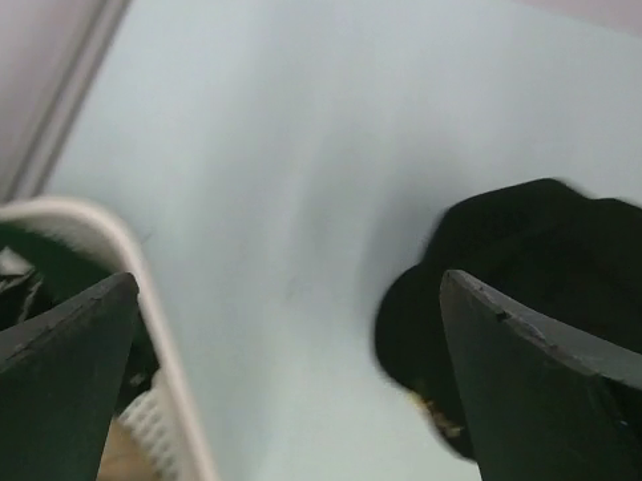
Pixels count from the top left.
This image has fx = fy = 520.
Estimate the distance from the camera to pixel (x=55, y=67). Reply in plain English. About 54.4 cm.
Pixel (x=336, y=231): less than 30 cm from camera? True or false? false
Compute the depth of pixel (x=443, y=303) in camera coordinates. Reply in plain English. Looks like 15.3 cm.
What depth would a depth sensor at the camera report for pixel (x=231, y=363)? Reply in plain English. 45.5 cm from the camera.
What's the depth of pixel (x=307, y=231) in this frame? Reply in plain English. It's roughly 49.3 cm from the lens.
